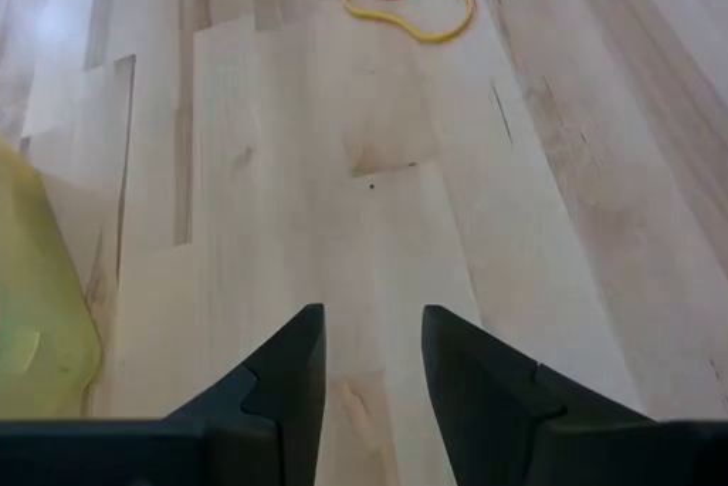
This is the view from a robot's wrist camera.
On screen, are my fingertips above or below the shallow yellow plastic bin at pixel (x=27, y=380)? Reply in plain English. In the image, the fingertips are above the shallow yellow plastic bin at pixel (x=27, y=380).
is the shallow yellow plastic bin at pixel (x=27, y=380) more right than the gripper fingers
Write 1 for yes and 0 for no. 0
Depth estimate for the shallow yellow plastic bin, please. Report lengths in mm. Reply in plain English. About 183 millimeters.
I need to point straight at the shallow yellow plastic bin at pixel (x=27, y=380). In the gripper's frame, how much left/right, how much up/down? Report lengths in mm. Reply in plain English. Move the gripper 133 millimeters left and 58 millimeters down.
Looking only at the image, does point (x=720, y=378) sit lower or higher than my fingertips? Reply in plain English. Point (x=720, y=378) is lower in the image.
